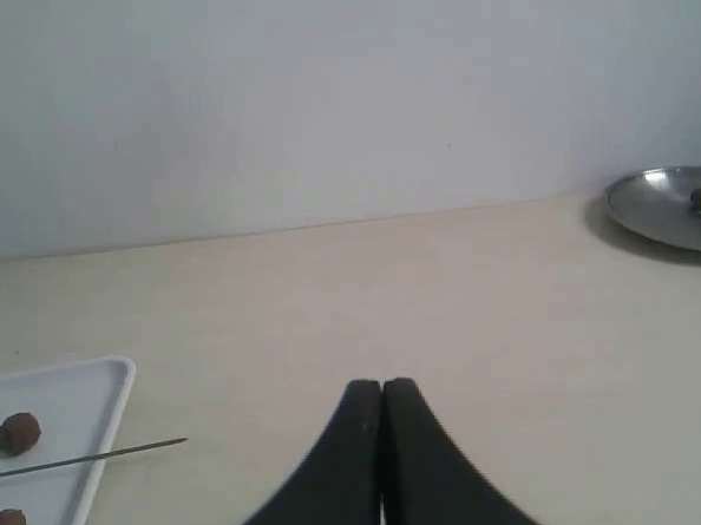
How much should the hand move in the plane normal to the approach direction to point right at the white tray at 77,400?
It's 22.8 centimetres left and 18.5 centimetres down.
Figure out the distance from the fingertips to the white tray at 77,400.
My estimate: 41.2 centimetres.
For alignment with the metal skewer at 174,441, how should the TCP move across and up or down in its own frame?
It's 13.9 centimetres left and 18.5 centimetres down.
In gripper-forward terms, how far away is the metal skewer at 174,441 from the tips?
That'd be 23.7 centimetres.
